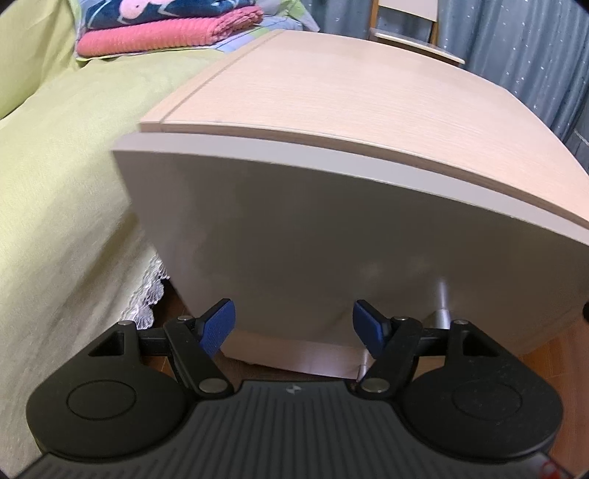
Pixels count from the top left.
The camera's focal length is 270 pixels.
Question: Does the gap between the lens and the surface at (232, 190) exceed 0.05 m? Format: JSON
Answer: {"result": true}

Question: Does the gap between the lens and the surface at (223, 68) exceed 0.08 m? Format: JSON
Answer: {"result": true}

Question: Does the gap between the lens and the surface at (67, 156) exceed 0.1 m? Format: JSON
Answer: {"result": true}

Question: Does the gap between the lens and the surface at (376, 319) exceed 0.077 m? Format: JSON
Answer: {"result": true}

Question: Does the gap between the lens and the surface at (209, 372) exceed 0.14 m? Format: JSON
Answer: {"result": false}

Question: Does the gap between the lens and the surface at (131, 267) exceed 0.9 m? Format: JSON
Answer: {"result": false}

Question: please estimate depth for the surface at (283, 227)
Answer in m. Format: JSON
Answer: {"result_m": 0.116}

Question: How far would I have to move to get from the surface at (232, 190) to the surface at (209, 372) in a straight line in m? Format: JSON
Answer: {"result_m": 0.069}

